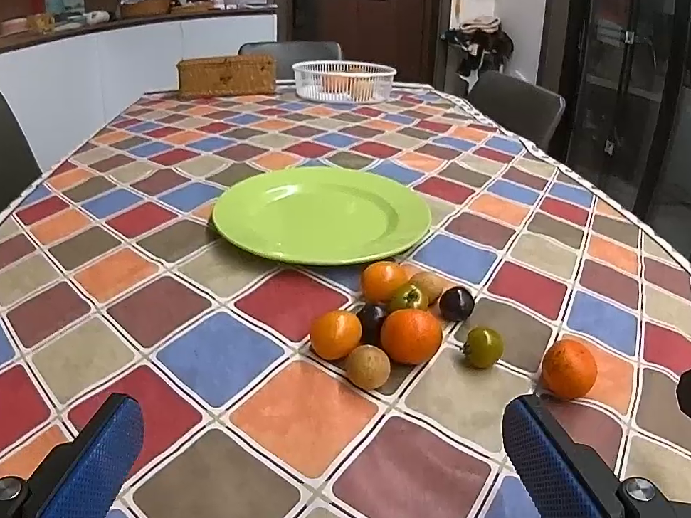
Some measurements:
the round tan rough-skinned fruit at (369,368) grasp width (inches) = 1
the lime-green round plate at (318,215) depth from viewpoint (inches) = 18
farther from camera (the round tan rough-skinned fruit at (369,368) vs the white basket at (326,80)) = white basket
